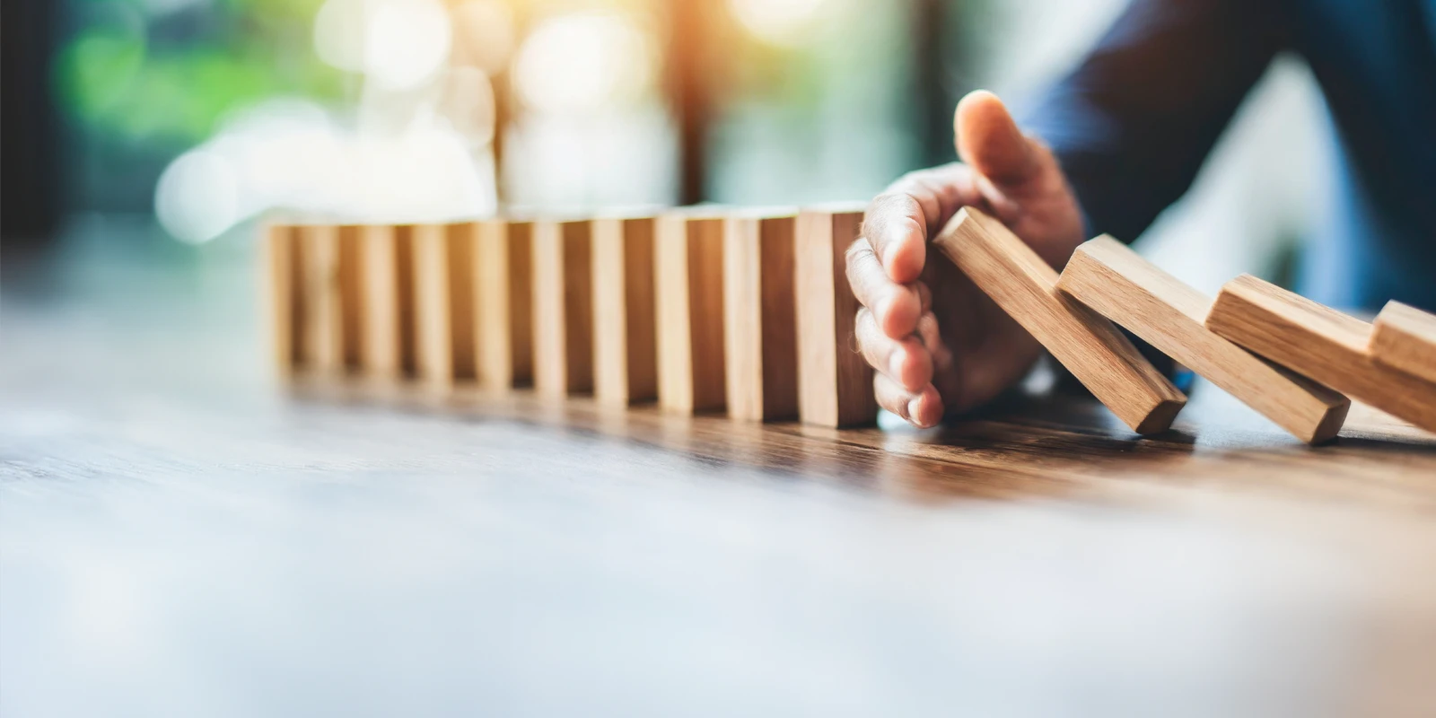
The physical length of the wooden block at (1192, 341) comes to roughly 80mm.
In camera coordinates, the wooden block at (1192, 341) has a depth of 395mm.
